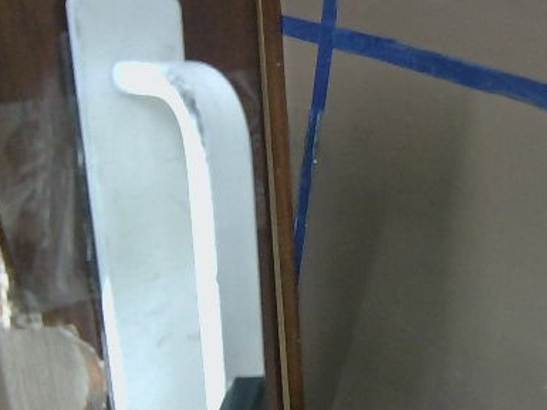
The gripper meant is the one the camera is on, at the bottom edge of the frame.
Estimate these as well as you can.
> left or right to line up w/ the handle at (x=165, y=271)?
My answer: left.
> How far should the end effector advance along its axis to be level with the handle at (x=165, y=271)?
1.1 cm along the approach axis.
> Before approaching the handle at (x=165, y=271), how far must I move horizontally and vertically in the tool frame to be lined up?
Move 6.2 cm to the left and 2.9 cm up.
